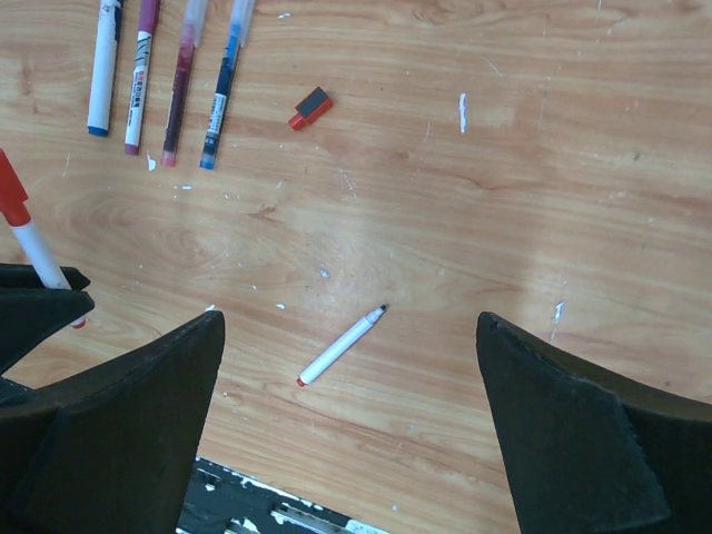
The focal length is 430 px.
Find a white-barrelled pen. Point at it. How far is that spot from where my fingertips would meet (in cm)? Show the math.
Where the fingertips would meet: pixel (334, 321), depth ~ 14.9 cm
White-barrelled pen: pixel (367, 322), depth ~ 29.9 cm
Forward = object depth - fingertip depth = 29.9 - 14.9 = 15.0 cm
Right of the fingertips ~ 1.7 cm
Down from the fingertips ~ 2.0 cm
Total distance = sqrt(forward**2 + right**2 + down**2) = sqrt(15.0**2 + 1.7**2 + 2.0**2) = 15.2 cm
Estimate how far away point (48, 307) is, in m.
0.212
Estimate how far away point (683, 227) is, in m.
0.249
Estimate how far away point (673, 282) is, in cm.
25.1
